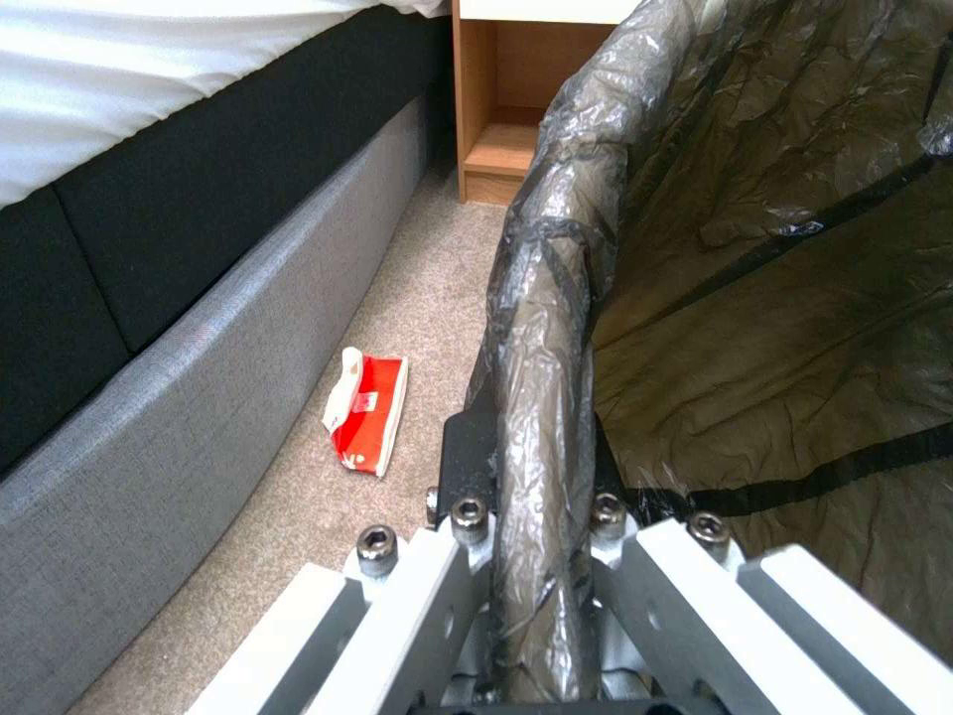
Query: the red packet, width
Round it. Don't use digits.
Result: ten centimetres
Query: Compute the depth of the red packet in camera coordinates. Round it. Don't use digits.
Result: sixty-five centimetres
